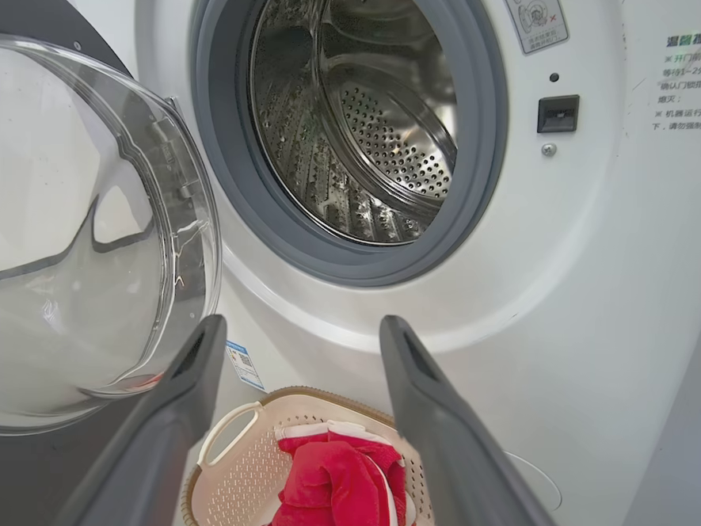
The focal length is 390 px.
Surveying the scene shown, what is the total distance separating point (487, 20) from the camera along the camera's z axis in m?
0.274

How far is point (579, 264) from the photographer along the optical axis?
29.8cm

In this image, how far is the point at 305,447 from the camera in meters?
0.452

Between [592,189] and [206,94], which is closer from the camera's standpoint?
[592,189]

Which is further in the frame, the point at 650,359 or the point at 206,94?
the point at 206,94

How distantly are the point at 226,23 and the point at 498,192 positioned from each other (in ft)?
1.019

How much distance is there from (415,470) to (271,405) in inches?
8.39

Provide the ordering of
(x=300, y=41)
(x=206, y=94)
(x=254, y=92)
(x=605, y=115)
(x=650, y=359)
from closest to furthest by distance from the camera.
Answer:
(x=605, y=115), (x=650, y=359), (x=206, y=94), (x=254, y=92), (x=300, y=41)

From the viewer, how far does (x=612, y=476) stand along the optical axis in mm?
376

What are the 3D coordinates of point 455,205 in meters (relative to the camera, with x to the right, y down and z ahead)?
(0.084, -0.047, 0.344)

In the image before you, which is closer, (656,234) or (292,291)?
(656,234)

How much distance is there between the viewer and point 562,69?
0.873 feet

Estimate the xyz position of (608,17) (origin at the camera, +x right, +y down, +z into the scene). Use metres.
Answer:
(0.138, -0.133, 0.236)

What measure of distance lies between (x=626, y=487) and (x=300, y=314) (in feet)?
1.270

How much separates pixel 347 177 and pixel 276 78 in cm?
23.2

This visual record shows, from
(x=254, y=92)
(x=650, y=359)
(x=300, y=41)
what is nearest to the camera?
(x=650, y=359)

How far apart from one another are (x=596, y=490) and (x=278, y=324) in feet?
1.331

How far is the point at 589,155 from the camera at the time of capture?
277 millimetres

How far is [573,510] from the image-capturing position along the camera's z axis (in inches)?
16.79

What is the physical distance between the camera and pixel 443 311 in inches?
16.10

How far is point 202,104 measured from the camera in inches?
17.50

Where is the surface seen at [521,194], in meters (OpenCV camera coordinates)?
(0.126, -0.050, 0.317)

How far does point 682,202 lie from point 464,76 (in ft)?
0.501
